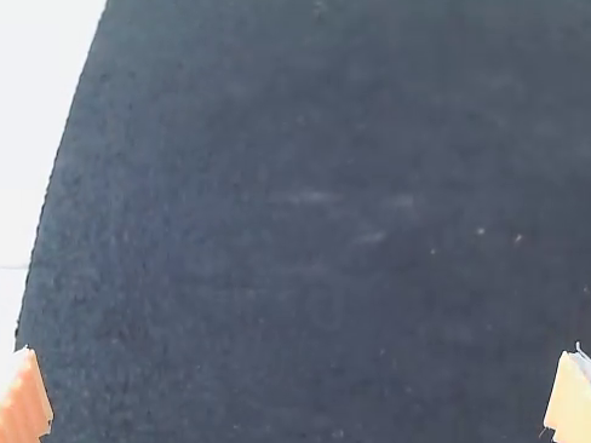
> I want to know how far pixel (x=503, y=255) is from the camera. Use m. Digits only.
0.405
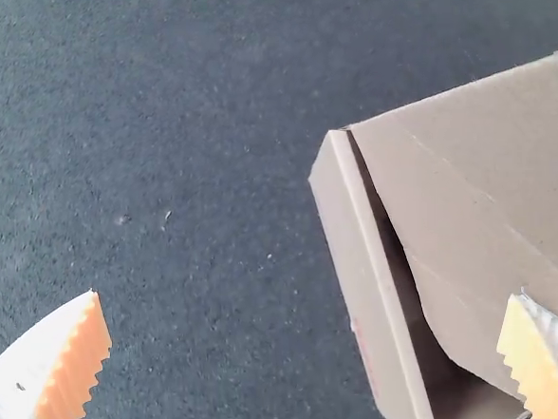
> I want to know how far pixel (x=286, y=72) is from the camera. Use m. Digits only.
0.278
